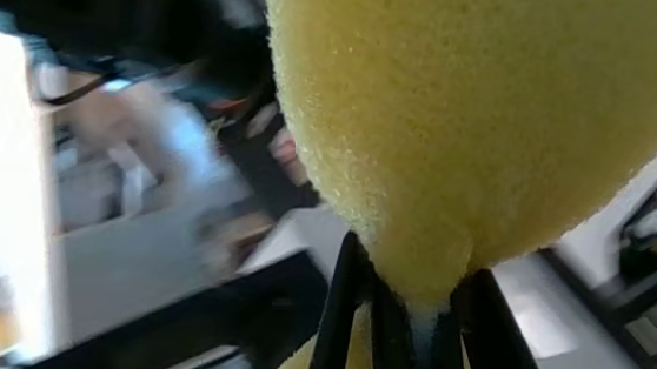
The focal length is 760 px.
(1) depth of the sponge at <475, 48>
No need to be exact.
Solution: 9 centimetres
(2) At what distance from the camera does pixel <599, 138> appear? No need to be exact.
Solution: 10 centimetres
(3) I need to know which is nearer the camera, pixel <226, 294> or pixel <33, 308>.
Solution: Pixel <226, 294>
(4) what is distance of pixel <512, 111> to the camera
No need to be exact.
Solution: 9 centimetres
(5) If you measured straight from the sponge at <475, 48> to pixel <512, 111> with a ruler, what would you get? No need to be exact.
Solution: 1 centimetre
